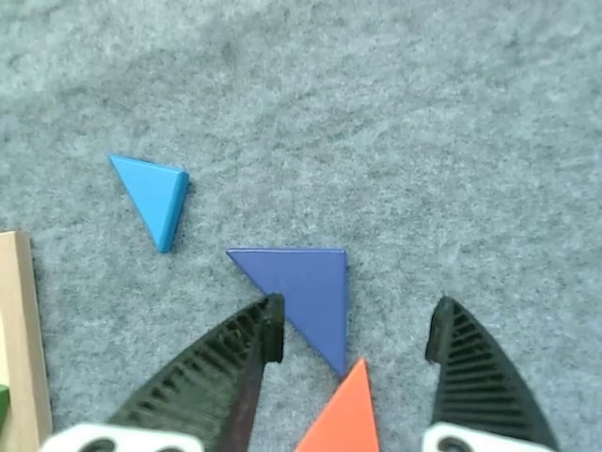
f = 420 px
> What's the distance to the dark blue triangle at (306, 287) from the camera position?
16.0 centimetres
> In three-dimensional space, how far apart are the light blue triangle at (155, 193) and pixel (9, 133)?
8.3 centimetres
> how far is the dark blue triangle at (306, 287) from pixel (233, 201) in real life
4.8 centimetres
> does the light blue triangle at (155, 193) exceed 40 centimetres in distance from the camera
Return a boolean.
false
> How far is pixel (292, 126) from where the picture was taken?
17.9 centimetres
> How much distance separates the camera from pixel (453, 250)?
16.5 centimetres
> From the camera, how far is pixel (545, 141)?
16.7 centimetres
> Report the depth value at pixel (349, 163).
17.4 centimetres
